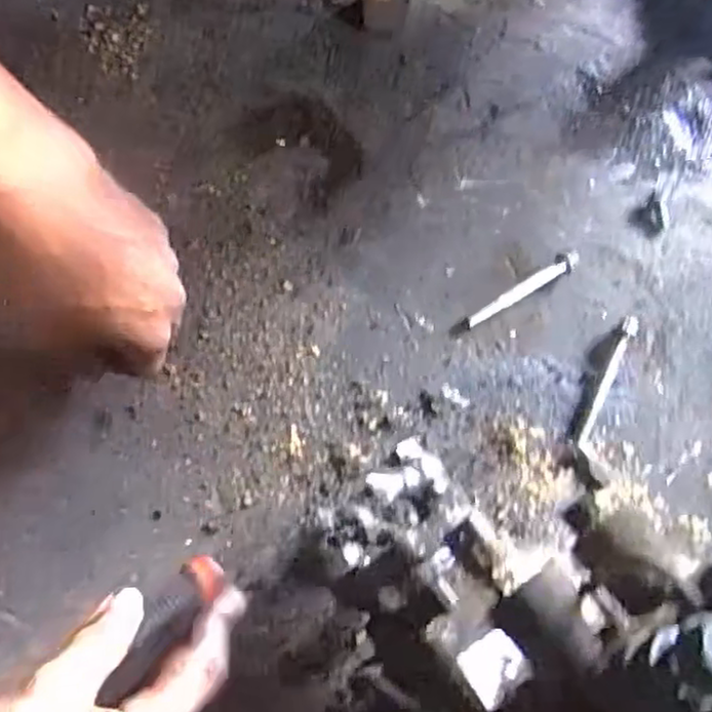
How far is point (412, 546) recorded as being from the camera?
35.2 centimetres

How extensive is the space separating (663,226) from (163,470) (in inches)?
15.32

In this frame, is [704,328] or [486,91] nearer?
[704,328]

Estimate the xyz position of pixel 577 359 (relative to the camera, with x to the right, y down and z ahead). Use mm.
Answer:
(150, 2, 496)

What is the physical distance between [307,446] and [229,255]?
148mm

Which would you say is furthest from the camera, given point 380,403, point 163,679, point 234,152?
point 234,152

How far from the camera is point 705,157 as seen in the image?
553mm

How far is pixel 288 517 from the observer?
0.45 metres

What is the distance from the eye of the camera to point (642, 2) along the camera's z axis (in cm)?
58.6

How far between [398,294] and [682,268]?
20.4 cm

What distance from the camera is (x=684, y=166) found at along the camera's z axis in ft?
1.80

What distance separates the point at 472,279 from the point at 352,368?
10.9 centimetres

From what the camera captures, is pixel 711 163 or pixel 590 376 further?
pixel 711 163

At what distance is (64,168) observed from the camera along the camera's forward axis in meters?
0.33

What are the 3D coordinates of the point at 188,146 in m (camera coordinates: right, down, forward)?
(-0.125, -0.156, 0.546)

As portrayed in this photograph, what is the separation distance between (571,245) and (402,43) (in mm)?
214

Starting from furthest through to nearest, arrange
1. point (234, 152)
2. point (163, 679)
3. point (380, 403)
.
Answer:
point (234, 152)
point (380, 403)
point (163, 679)

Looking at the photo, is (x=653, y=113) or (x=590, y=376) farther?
(x=653, y=113)

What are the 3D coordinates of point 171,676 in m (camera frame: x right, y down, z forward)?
(-0.081, 0.142, 0.324)

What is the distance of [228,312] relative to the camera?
49.9 centimetres

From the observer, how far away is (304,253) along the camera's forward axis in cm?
52.0

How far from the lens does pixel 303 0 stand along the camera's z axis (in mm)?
598

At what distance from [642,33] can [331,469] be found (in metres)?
0.42
